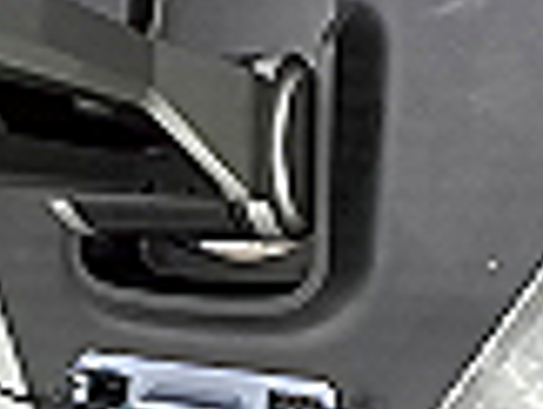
Input: Could you estimate how far the spot at pixel (425, 83) is from the camera? (in centimetres)
Output: approximately 40.4 cm
Input: Which object lies further away from the lens, the spot at pixel (392, 278) or the spot at pixel (56, 352)?
Output: the spot at pixel (56, 352)
Input: Distance of the spot at pixel (539, 137) from the lens? (in centimetres)
Output: approximately 37.2 cm
Input: Depth estimate for the spot at pixel (36, 264), please. (in centimetres)
Output: approximately 53.6 cm
